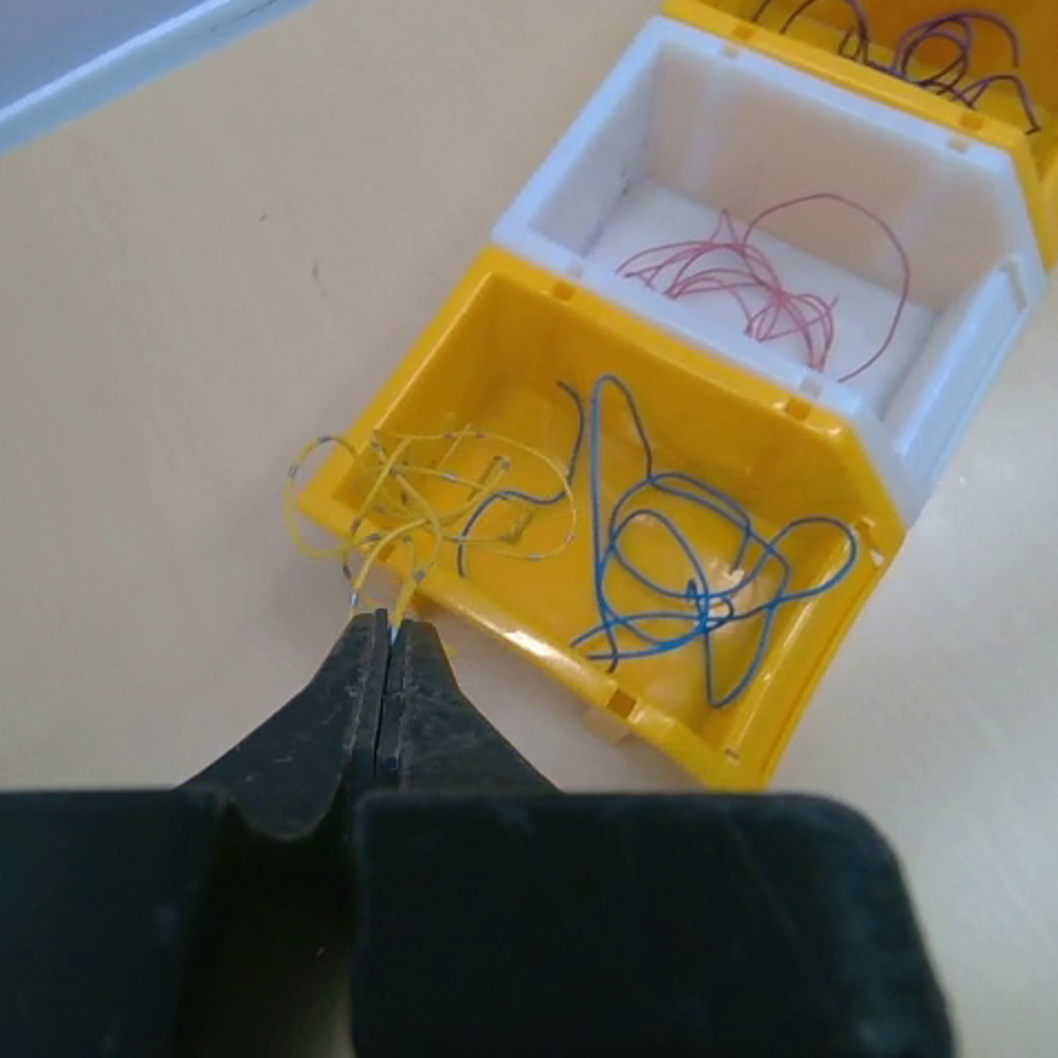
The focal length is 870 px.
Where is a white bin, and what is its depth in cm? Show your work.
Location: (700, 127)
Edge pixels: (596, 94), (996, 364)
Size in the image = sqrt((996 - 596)**2 + (364 - 94)**2) = 483 px
Physical size ~ 18.1 cm
Distance = focal length * physical size / size in the image = 870 * 18.1 / 483 = 32.6 cm
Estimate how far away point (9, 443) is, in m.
0.394
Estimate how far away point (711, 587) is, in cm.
33.5
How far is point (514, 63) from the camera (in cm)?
43.0
